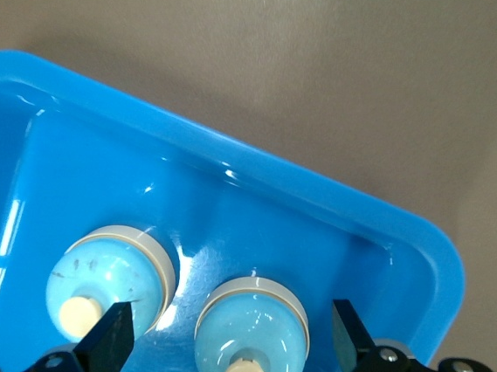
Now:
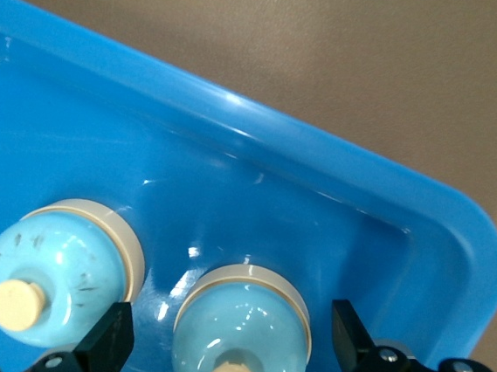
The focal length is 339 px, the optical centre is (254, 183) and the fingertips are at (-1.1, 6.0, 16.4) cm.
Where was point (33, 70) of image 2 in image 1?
[71, 117]
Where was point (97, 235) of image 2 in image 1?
[137, 255]
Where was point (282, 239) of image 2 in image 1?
[283, 255]
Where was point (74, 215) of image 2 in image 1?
[116, 240]
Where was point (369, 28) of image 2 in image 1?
[354, 81]
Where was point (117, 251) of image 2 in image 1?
[154, 268]
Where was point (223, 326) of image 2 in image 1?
[237, 329]
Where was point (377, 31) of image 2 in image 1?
[361, 83]
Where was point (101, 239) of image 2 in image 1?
[141, 259]
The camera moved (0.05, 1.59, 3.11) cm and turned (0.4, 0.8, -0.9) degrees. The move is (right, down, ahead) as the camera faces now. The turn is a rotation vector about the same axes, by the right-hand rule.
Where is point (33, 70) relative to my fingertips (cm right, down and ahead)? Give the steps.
Match in image 1: (71, 117)
Lens distortion: small
With the camera's turn undone = (71, 117) rotated by (-0.4, -0.8, 0.9) degrees = (66, 116)
Parallax in y = 116 - 70 = 46 px
Pixels from centre = 116 - 183 = -67 px
Depth = (focal length · move down - pixels from centre · move ahead) / parallax = (339 · 1.59 - (-67) · 3.11) / 46 = (539.01 - (-208.37)) / 46 = 747.38 / 46 = 16.2 cm
Right of the camera ≈ -10.7 cm
Down from the camera ≈ -5.5 cm
Offset = (right, down, depth) - fingertips = (-10.7, -5.5, 16.2) - (-1.1, 6.0, 16.4) = (-9.6, -11.5, -0.2) cm
Would the fingertips close on that exact spot? no
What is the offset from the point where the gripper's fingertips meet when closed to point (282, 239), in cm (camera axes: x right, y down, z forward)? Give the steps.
Match in image 1: (283, 255)
Lens distortion: small
With the camera's turn undone = (283, 255) rotated by (-0.4, -0.8, 0.9) degrees = (277, 258)
Parallax in y = 258 - 239 = 19 px
Pixels from centre = 258 - 183 = 75 px
Depth = (focal length · move down - pixels from centre · move ahead) / parallax = (339 · 1.59 - 75 · 3.11) / 19 = (539.01 - 233.25) / 19 = 305.76 / 19 = 16.1 cm
Right of the camera = (x - centre x) · depth / focal length = (282 - 254) · 16.1 / 339 = 1.3 cm
Down from the camera = (y - centre y) · depth / focal length = (239 - 183) · 16.1 / 339 = 2.7 cm
Offset = (right, down, depth) - fingertips = (1.3, 2.7, 16.1) - (-1.1, 6.0, 16.4) = (2.4, -3.3, -0.3) cm
Would the fingertips close on that exact spot? no
